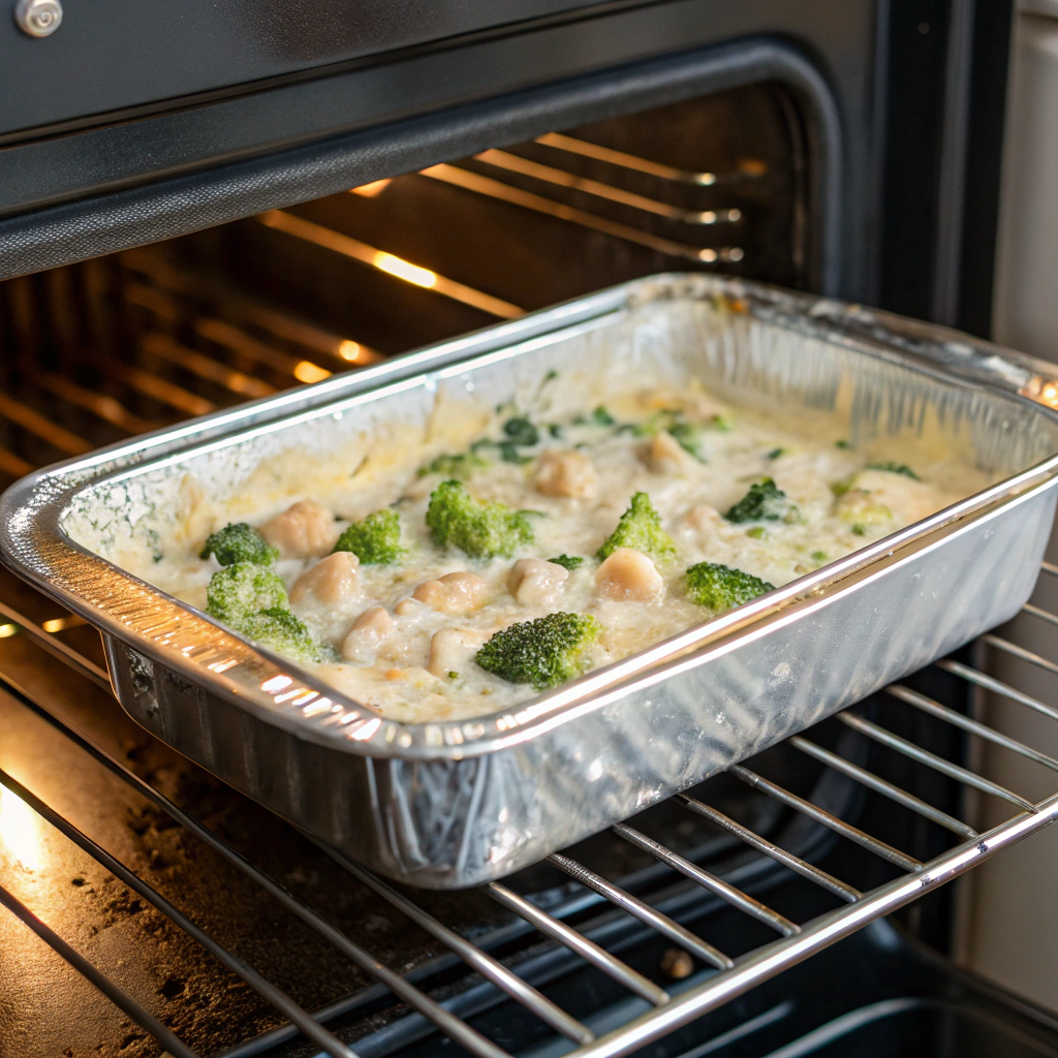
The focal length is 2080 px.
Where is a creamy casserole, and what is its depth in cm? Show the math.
Location: (559, 505)
Edge pixels: (146, 576), (984, 480)
Apparent size = sqrt((984 - 146)^2 + (576 - 480)^2) = 843 px
True size ≈ 32.9 cm
Depth = focal length * true size / apparent size = 2080 * 32.9 / 843 = 81.2 cm
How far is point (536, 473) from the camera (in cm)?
87.4
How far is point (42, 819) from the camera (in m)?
0.790
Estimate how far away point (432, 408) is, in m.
0.881
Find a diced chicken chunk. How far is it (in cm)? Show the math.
Location: (302, 530)
Edge pixels: (262, 535), (336, 526)
Apparent size = sqrt((336 - 262)^2 + (535 - 526)^2) = 75 px
True size ≈ 2.9 cm
Depth = focal length * true size / apparent size = 2080 * 2.9 / 75 = 80.4 cm
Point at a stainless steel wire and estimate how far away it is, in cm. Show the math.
Location: (882, 787)
Edge pixels: (791, 739), (975, 836)
Apparent size = sqrt((975 - 791)^2 + (836 - 739)^2) = 208 px
True size ≈ 7.1 cm
Depth = focal length * true size / apparent size = 2080 * 7.1 / 208 = 71.0 cm
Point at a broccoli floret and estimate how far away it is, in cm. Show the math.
Location: (540, 650)
Edge pixels: (479, 664), (601, 629)
Apparent size = sqrt((601 - 479)^2 + (664 - 629)^2) = 127 px
True size ≈ 4.4 cm
Depth = focal length * true size / apparent size = 2080 * 4.4 / 127 = 72.1 cm
